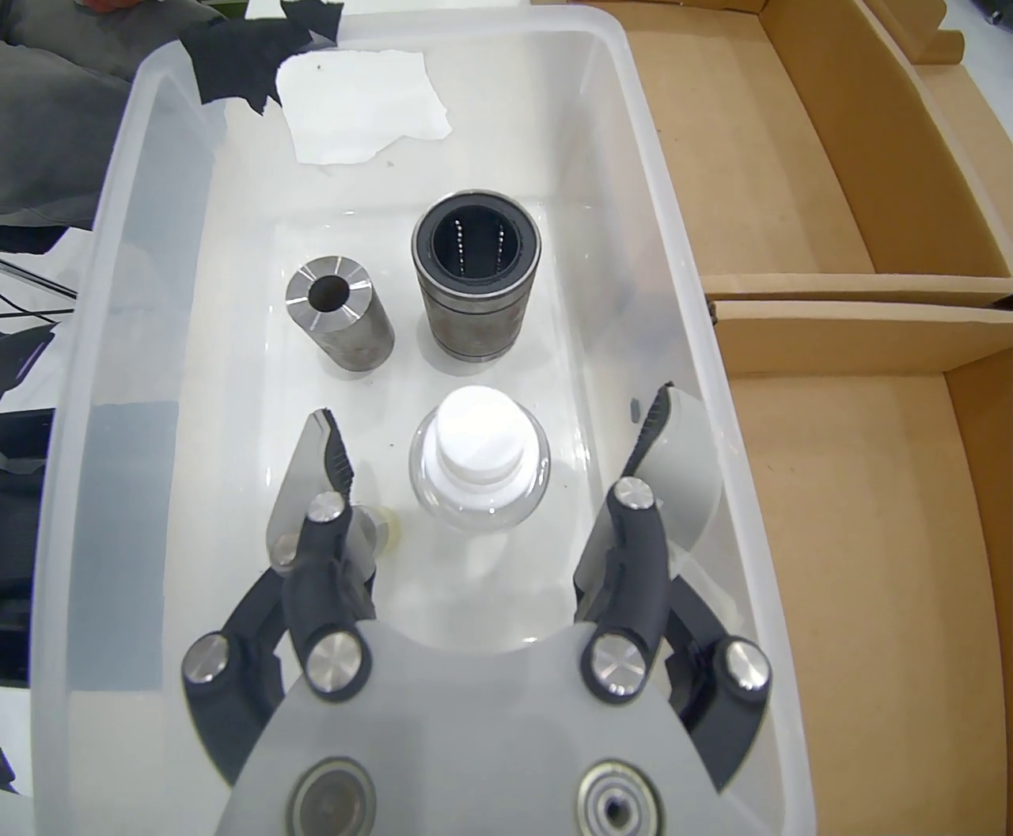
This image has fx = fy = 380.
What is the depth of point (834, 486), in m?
0.20
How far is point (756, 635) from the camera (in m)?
0.09
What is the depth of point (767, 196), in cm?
24.3
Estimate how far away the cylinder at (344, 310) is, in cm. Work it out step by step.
Actual span ≈ 5.8 cm
Edges: (302, 266), (388, 356)
Span in pixels = sqrt((388 - 302)^2 + (356 - 266)^2) = 124 px
Distance from the camera = focal length * actual span / span in pixels = 380 * 5.8 / 124 = 17.8 cm
